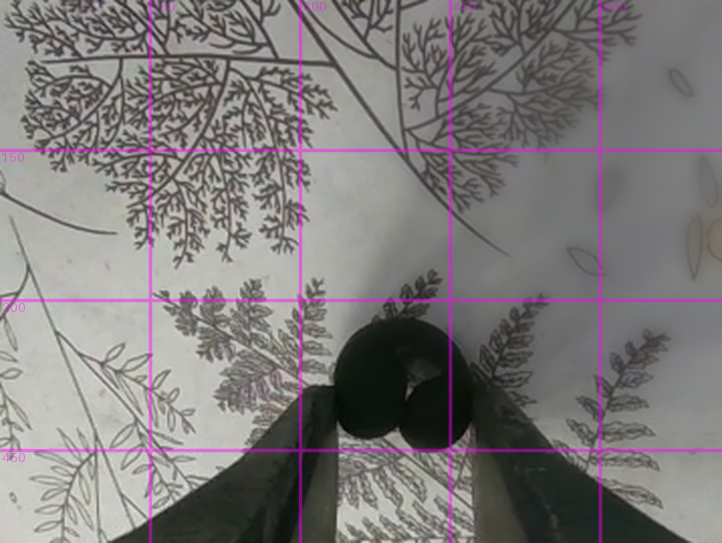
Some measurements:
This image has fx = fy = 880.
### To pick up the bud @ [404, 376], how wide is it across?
~2.3 centimetres.

